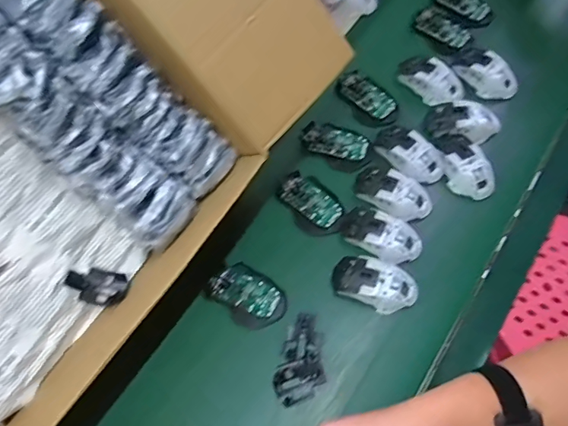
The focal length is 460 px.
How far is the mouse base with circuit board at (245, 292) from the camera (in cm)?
63.2
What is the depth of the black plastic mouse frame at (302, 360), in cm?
59.9
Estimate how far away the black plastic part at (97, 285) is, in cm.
54.0
